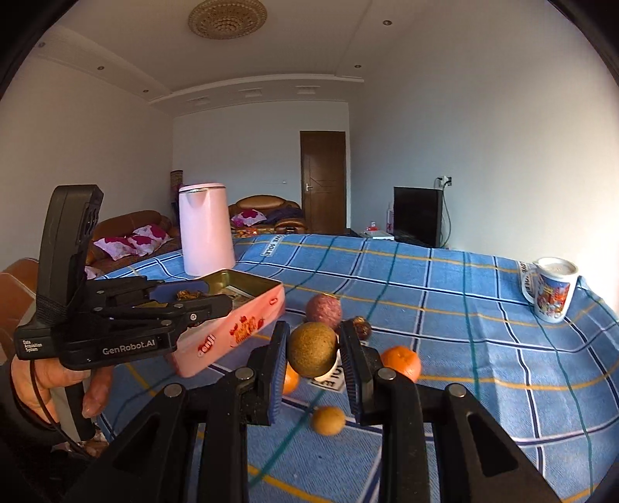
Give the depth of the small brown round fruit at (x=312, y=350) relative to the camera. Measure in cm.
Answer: Approximately 9.7 centimetres
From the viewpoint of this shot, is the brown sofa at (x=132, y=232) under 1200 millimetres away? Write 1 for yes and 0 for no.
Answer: 0
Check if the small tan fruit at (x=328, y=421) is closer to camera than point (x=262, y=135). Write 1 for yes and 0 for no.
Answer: 1
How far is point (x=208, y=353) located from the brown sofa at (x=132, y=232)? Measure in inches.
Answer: Approximately 119.5 inches
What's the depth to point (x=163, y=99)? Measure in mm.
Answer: Approximately 2719 millimetres
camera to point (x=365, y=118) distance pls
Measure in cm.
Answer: Approximately 311.7 centimetres
